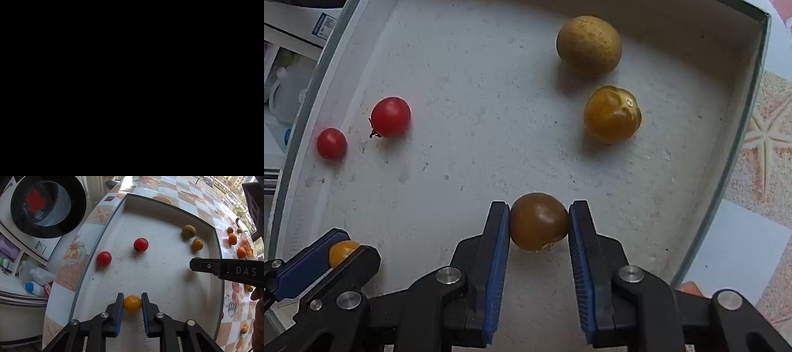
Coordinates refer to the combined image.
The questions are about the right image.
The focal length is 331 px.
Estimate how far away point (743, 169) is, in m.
0.124
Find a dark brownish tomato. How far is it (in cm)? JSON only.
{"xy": [538, 221], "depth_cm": 11.3}
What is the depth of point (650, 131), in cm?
13.6
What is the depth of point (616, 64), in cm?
13.3
